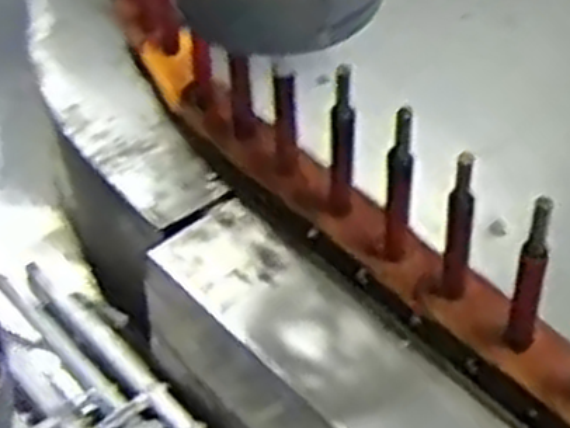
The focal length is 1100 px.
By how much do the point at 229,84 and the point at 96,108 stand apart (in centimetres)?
12.9

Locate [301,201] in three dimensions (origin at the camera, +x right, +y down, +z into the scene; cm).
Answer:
(1.2, -0.9, 80.2)

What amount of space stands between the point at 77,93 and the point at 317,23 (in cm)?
32.9

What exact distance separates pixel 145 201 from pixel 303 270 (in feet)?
0.424

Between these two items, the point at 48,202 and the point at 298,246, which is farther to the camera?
the point at 48,202

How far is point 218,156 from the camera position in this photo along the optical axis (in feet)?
2.767

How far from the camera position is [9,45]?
3.921 feet

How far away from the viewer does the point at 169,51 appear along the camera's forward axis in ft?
2.894

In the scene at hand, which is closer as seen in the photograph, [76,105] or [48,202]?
[76,105]

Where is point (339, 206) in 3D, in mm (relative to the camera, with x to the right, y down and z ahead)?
(38, -5, 780)

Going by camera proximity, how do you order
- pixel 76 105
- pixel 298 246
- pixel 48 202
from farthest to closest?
pixel 48 202 → pixel 76 105 → pixel 298 246

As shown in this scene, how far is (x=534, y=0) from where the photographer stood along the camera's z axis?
1.281 metres

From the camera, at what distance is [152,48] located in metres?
0.894

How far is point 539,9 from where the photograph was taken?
1281 mm

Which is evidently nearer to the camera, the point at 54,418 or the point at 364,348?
the point at 54,418

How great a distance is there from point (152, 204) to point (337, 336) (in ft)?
0.696

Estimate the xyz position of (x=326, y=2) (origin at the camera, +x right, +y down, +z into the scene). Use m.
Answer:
(0.024, -0.124, 0.640)

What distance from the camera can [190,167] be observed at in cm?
86.0

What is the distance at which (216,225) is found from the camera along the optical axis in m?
0.823

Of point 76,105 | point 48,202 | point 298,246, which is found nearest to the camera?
point 298,246

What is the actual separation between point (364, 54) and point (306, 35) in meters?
0.707

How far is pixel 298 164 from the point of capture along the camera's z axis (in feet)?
2.632

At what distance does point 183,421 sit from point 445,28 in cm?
68.1
